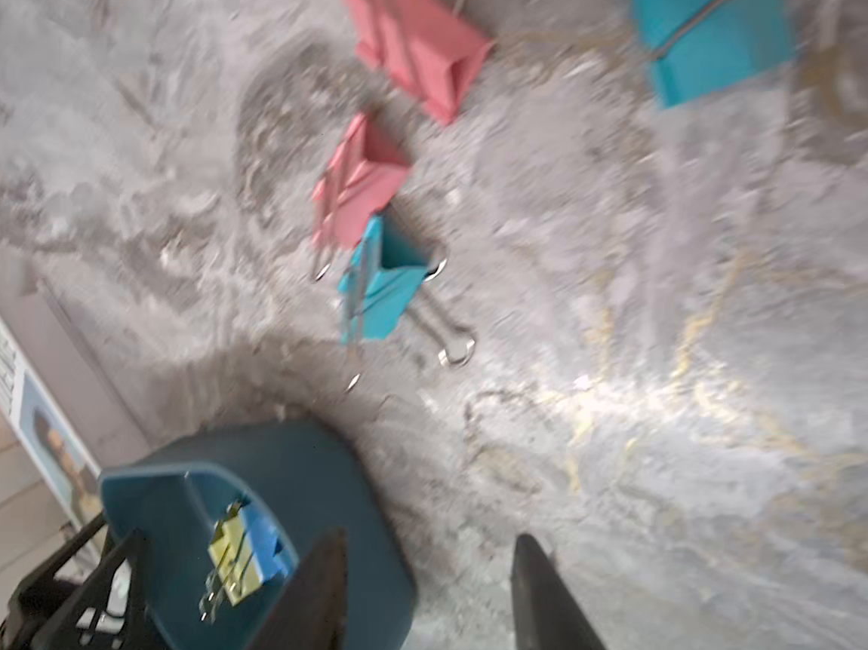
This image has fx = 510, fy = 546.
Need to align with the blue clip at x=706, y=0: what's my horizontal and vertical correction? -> I'd say 7.2 centimetres right and 8.8 centimetres up.
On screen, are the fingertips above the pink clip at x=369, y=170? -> No.
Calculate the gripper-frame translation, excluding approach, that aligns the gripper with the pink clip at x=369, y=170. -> Shift 2.6 centimetres left and 3.2 centimetres up.
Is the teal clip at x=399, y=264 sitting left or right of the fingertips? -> Looks like left.
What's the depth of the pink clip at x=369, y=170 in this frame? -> Roughly 20.2 centimetres from the viewpoint.
